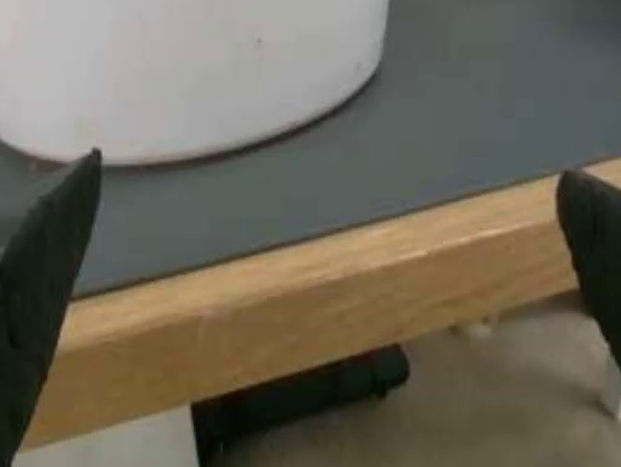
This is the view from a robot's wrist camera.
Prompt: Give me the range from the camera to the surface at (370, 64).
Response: around 25.9 cm

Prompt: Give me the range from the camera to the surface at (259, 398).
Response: around 121.0 cm

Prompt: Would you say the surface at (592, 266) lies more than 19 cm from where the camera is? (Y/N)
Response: N

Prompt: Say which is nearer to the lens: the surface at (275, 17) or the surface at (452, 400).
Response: the surface at (275, 17)

